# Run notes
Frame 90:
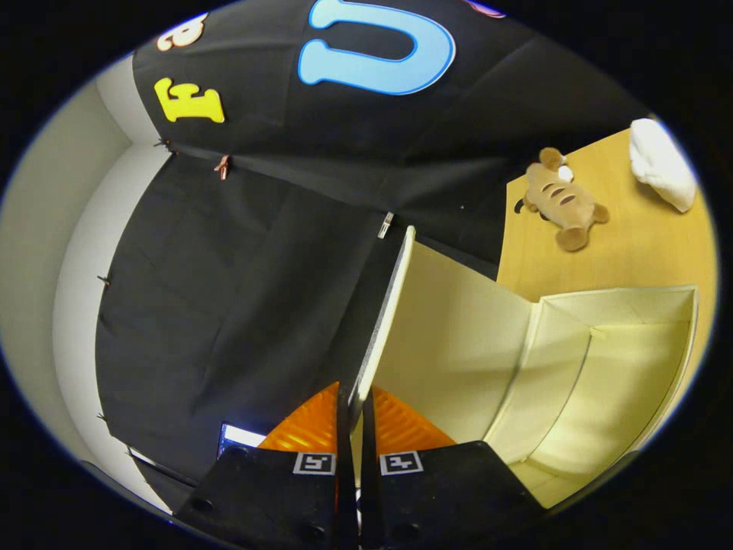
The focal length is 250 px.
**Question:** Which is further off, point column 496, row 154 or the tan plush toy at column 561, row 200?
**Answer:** point column 496, row 154

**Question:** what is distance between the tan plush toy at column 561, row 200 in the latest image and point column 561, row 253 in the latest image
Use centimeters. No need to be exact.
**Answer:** 12 centimeters

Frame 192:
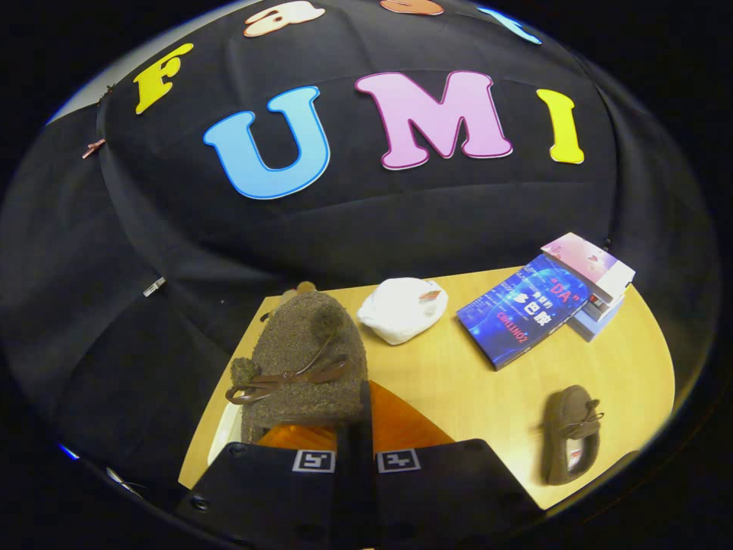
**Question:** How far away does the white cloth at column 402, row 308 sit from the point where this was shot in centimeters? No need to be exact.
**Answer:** 47 centimeters

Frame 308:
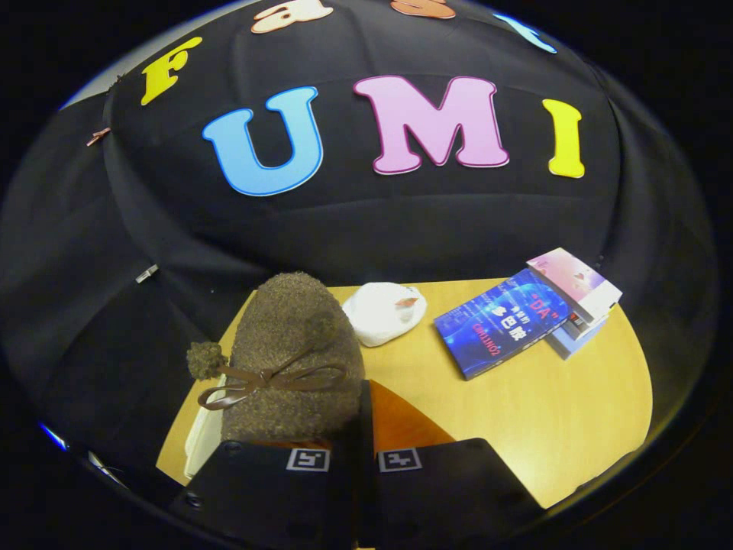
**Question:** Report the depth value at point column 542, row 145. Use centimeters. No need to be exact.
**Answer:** 46 centimeters

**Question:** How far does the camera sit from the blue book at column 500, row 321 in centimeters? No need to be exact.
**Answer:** 45 centimeters

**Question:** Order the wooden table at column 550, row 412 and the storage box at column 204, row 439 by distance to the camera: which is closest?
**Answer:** the wooden table

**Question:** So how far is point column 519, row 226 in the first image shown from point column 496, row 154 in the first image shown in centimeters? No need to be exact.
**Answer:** 24 centimeters

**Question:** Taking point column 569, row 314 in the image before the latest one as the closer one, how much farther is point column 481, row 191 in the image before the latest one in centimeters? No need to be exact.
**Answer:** 22 centimeters

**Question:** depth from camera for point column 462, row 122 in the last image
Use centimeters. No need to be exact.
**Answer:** 46 centimeters

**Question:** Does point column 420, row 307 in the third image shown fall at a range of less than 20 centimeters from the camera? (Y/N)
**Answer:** N

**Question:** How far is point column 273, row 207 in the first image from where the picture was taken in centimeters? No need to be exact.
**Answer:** 89 centimeters

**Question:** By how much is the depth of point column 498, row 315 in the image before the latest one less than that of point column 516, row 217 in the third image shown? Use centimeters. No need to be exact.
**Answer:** 16 centimeters

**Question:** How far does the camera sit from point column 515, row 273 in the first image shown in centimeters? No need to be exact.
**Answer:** 50 centimeters

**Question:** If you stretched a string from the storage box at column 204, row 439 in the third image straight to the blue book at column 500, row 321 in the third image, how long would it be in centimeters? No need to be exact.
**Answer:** 71 centimeters

